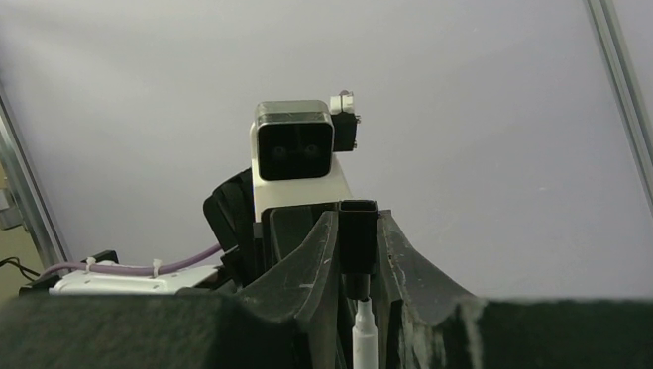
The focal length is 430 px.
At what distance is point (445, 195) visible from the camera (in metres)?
0.74

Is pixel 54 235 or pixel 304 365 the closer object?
pixel 304 365

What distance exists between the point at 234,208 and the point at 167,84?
1.653 ft

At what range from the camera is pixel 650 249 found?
0.73 metres

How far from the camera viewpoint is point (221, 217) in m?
0.33

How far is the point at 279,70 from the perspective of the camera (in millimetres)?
735

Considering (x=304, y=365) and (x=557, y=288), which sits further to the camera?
(x=557, y=288)

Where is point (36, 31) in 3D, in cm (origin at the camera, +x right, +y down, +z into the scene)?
(-48.8, -26.0, 74.9)

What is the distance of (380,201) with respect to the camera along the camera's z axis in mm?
746

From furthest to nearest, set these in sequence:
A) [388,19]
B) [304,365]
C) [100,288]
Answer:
[388,19]
[100,288]
[304,365]

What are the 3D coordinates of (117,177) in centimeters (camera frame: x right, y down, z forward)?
(-35.7, -1.3, 76.2)

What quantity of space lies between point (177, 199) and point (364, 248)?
680 millimetres

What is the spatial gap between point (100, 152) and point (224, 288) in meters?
0.52

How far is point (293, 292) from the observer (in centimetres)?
8.0

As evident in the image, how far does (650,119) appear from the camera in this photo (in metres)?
0.69

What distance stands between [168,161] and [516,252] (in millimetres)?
631

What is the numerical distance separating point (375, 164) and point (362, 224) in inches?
24.15

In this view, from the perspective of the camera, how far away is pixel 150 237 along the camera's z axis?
76.9 cm

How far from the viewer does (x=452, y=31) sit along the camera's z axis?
28.22 inches

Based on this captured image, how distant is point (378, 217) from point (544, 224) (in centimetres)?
71.4

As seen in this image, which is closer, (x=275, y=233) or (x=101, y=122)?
(x=275, y=233)

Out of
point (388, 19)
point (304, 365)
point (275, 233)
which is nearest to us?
point (304, 365)

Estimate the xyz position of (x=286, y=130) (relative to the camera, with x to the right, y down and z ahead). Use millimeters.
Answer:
(-21, -29, 231)
